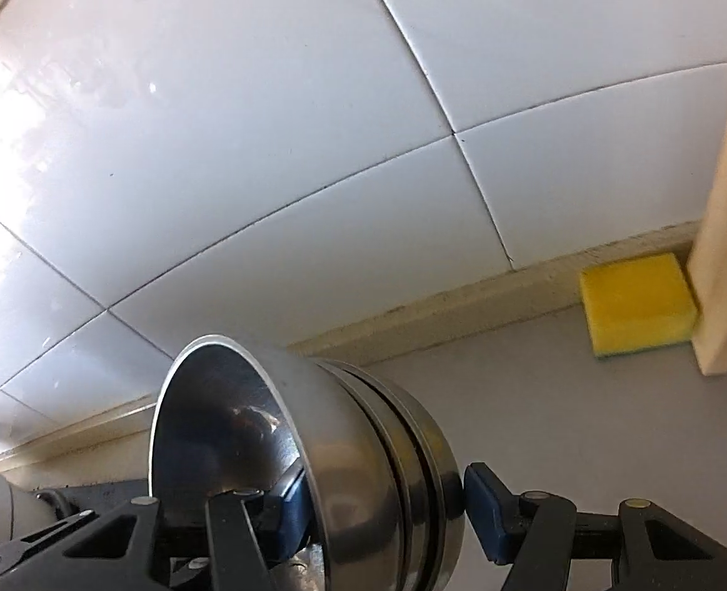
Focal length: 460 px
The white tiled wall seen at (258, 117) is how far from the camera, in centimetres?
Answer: approx. 21.8 centimetres
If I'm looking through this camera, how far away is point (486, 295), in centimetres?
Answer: approx. 31.8 centimetres
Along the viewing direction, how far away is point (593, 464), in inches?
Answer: approx. 9.8 inches
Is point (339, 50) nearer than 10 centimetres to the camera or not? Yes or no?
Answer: no
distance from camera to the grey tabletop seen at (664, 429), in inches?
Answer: approx. 9.3 inches
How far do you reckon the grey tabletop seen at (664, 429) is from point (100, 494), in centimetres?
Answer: approx. 54.7 centimetres
